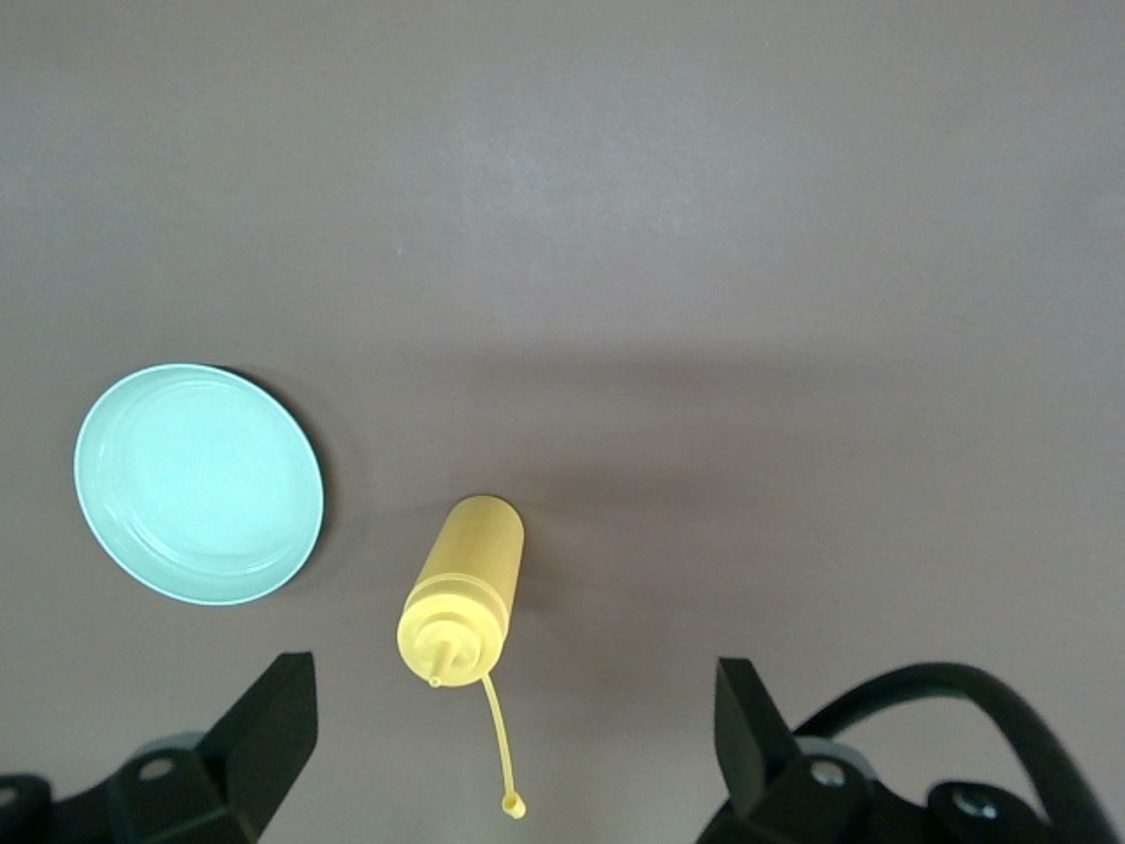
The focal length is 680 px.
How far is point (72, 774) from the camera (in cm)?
63.0
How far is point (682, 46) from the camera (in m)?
0.461
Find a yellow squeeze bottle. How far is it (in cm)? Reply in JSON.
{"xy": [459, 602], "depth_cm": 38.9}
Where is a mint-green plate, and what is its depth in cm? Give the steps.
Location: (197, 473)
Edges: (107, 392), (291, 576)
Span in the image = √((291 - 107)² + (576 - 392)²) = 260 px
Physical span ≈ 19.9 cm
Depth = focal length · physical span / span in the image = 680 · 19.9 / 260 = 52.0 cm
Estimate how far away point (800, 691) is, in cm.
57.4
